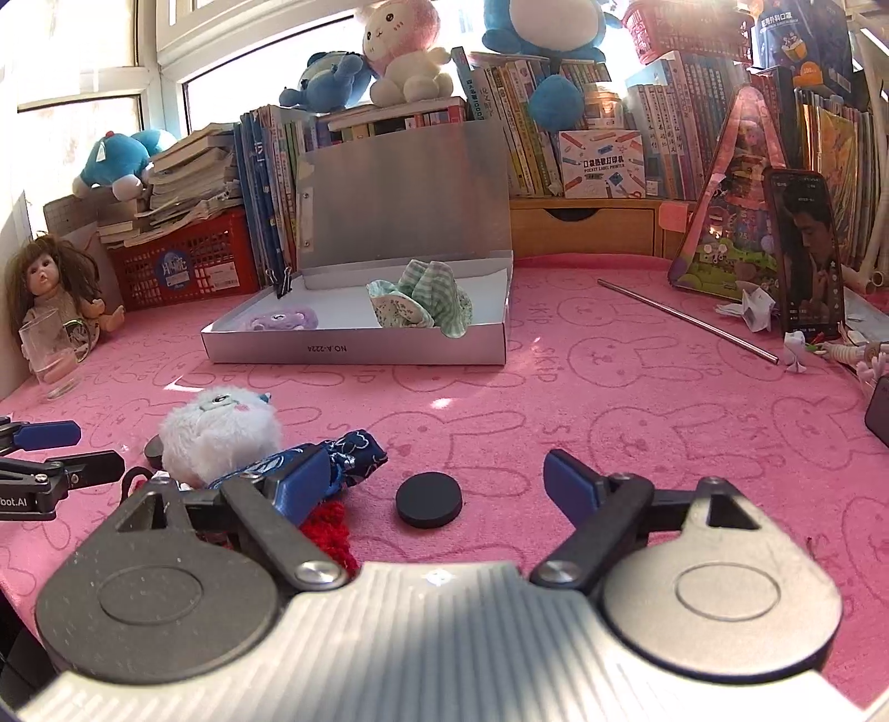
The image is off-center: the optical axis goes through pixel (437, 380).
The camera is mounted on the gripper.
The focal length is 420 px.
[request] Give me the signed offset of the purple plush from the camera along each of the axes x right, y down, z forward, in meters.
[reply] (-0.136, -0.032, 0.372)
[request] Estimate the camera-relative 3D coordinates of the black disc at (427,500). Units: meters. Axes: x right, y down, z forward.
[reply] (-0.006, 0.072, 0.194)
